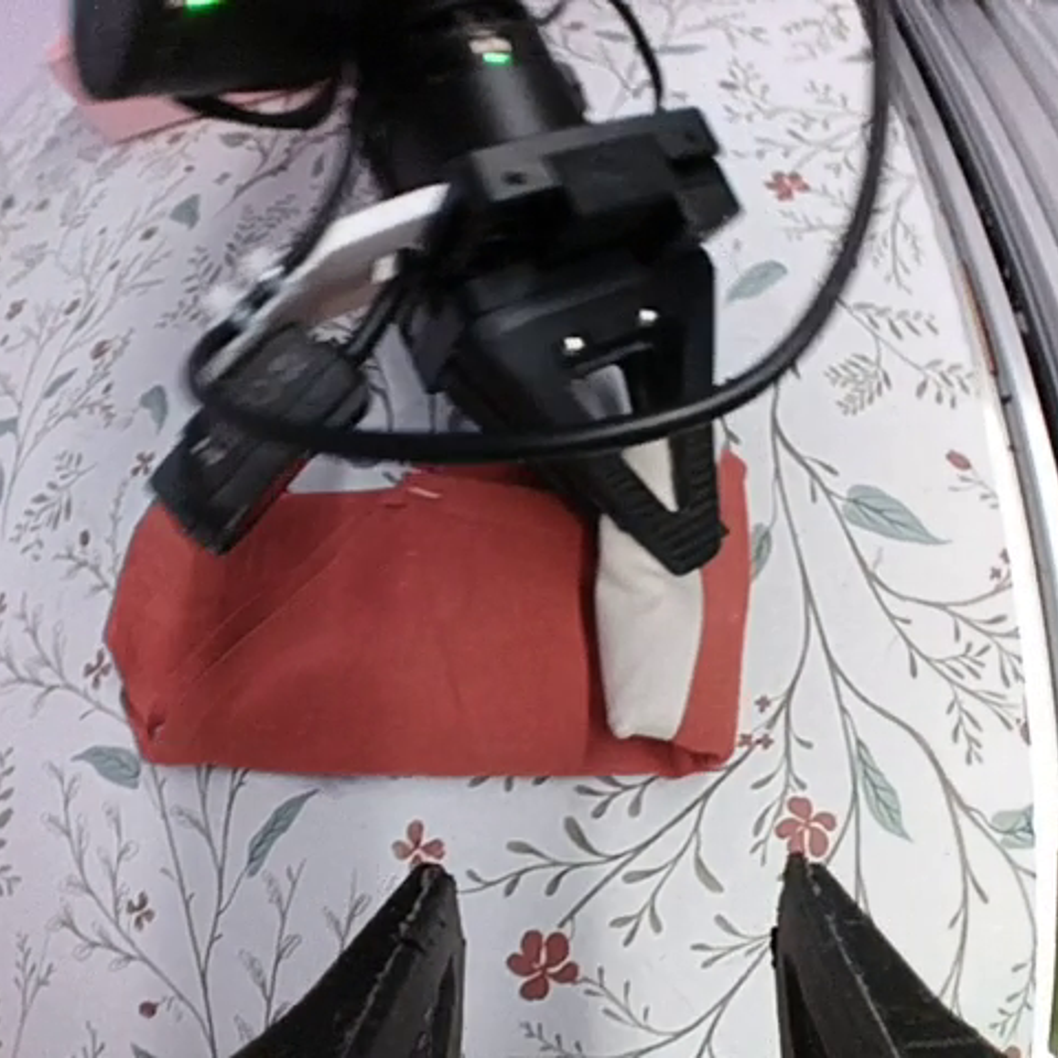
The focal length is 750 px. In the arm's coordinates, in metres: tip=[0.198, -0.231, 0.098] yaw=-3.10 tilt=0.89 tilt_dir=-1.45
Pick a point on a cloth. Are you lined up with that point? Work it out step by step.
Cloth: pixel (400, 629)
Spot straight below the gripper: (658, 876)
Offset right in the image ≈ -0.067 m
Offset up in the image ≈ 0.064 m
Image right, in the arm's axes = (cos(yaw), sin(yaw)) = (cos(-3.10), sin(-3.10)) = (-0.999, -0.042)
Image up, in the arm's axes = (-sin(yaw), cos(yaw)) = (0.042, -0.999)
Move = offset right × image right + offset up × image up = -0.067 × (-0.999, -0.042) + 0.064 × (0.042, -0.999) = (0.070, -0.061) m
New position = tip + move = (0.198, -0.231) + (0.070, -0.061) = (0.268, -0.292) m
Distance to move = √(0.070² + (-0.061)²) = 0.093 m
Lined up (within 0.02 m)? 0.093 ≥ 0.02, so no
